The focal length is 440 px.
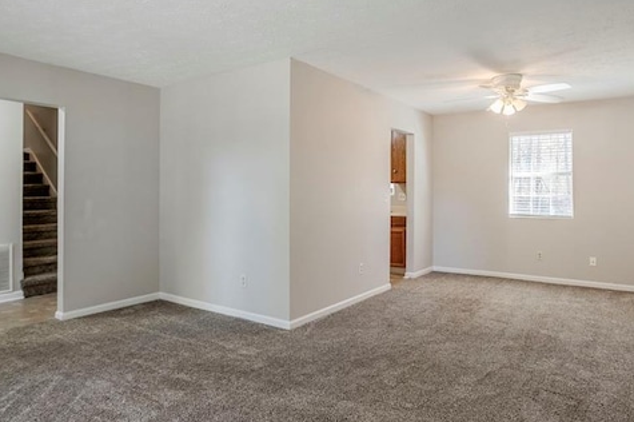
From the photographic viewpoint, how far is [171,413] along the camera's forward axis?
251 cm

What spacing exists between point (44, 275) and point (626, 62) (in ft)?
22.4

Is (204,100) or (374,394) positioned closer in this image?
(374,394)

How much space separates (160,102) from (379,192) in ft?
9.35

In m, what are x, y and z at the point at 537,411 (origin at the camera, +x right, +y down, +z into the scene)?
(1.26, 1.15, 2.57)

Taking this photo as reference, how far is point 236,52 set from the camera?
152 inches

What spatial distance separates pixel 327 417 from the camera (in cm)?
248

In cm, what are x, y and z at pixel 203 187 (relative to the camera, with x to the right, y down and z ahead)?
(-123, -25, 474)

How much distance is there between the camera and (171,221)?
5095mm

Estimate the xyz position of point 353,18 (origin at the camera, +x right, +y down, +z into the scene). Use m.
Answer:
(0.25, -1.35, 3.10)

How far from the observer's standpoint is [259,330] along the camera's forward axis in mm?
4027

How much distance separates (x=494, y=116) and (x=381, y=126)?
2121mm

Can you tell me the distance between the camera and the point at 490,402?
2.68m

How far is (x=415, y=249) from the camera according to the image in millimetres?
6575

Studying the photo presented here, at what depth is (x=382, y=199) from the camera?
5.55 m

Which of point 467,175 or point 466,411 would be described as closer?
point 466,411

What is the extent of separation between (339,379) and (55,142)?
6.47 meters

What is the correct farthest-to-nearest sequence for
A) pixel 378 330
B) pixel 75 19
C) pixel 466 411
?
1. pixel 378 330
2. pixel 75 19
3. pixel 466 411

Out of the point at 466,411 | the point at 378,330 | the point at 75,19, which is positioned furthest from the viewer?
the point at 378,330

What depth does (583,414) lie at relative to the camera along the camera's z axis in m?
2.55

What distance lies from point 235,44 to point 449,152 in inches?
170

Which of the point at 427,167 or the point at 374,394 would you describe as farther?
the point at 427,167

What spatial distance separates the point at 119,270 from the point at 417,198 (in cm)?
415
